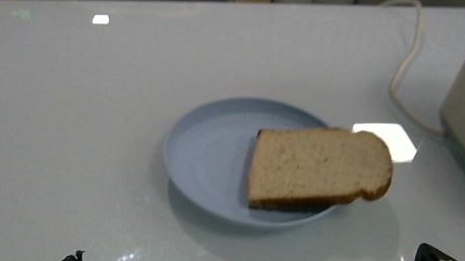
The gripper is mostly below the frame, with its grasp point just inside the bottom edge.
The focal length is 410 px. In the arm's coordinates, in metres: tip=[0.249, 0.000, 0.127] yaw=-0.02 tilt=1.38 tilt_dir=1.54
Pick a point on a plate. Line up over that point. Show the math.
Plate: at (207, 152)
Where the gripper would land: below the picture
Error right in the picture: about 0.015 m
Error up in the picture: about 0.292 m
Picture right, in the arm's axes = (cos(yaw), sin(yaw)) = (cos(-0.02), sin(-0.02)) = (1.000, -0.020)
Picture up, in the arm's axes = (-sin(yaw), cos(yaw)) = (0.020, 1.000)
Move = error right * picture right + error up * picture up = 0.015 * (1.000, -0.020) + 0.292 * (0.020, 1.000) = (0.021, 0.292) m
Target = tip + move = (0.249, 0.000) + (0.021, 0.292) = (0.270, 0.292) m
Length of the move = sqrt(0.021^2 + 0.292^2) = 0.293 m
Lined up before moving (within 0.02 m)? 0.293 >= 0.02, so no
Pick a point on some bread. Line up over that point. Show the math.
Bread: at (318, 169)
Where the gripper would land: below the picture
Error right in the picture: about 0.120 m
Error up in the picture: about 0.231 m
Picture right, in the arm's axes = (cos(yaw), sin(yaw)) = (cos(-0.02), sin(-0.02)) = (1.000, -0.020)
Picture up, in the arm's axes = (-sin(yaw), cos(yaw)) = (0.020, 1.000)
Move = error right * picture right + error up * picture up = 0.120 * (1.000, -0.020) + 0.231 * (0.020, 1.000) = (0.125, 0.229) m
Target = tip + move = (0.249, 0.000) + (0.125, 0.229) = (0.374, 0.229) m
Length of the move = sqrt(0.125^2 + 0.229^2) = 0.261 m
Lined up before moving (within 0.02 m)? 0.261 >= 0.02, so no
